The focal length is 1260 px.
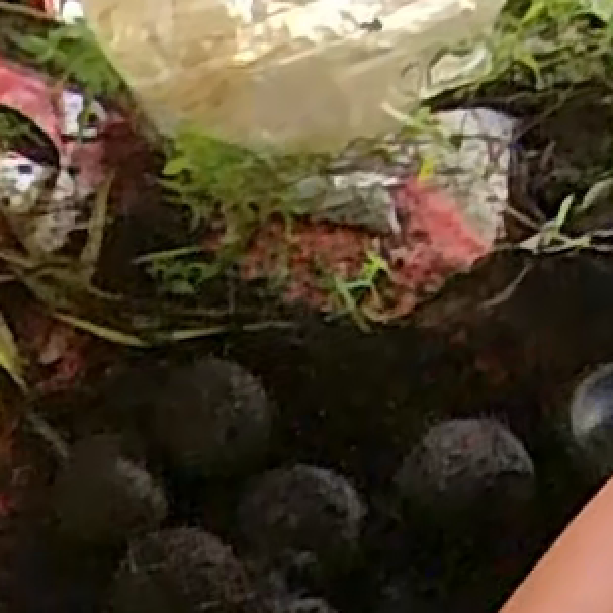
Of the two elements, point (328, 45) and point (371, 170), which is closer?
point (328, 45)

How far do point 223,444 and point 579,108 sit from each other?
25.2 centimetres

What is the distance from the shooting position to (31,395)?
2.210ft

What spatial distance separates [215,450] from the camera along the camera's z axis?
2.066ft

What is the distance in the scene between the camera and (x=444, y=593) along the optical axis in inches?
24.86

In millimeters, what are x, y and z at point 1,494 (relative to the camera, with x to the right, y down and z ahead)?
(-158, 98, 640)

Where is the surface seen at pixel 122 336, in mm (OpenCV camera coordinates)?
(-103, 17, 702)

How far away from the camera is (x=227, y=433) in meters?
0.633

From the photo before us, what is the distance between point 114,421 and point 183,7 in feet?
0.727

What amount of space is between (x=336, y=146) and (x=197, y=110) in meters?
0.091

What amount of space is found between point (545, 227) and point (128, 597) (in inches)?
10.79

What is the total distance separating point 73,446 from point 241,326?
116 millimetres

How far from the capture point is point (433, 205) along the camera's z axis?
823 mm

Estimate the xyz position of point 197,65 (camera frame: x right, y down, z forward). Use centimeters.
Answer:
(-5.0, -11.1, 57.7)

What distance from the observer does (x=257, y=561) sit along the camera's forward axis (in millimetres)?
587

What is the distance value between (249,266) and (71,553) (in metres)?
0.232

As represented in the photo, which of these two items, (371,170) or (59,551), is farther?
(371,170)

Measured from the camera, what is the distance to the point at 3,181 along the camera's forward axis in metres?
0.778

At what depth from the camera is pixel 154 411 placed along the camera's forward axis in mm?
649

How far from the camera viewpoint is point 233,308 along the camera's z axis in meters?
0.706
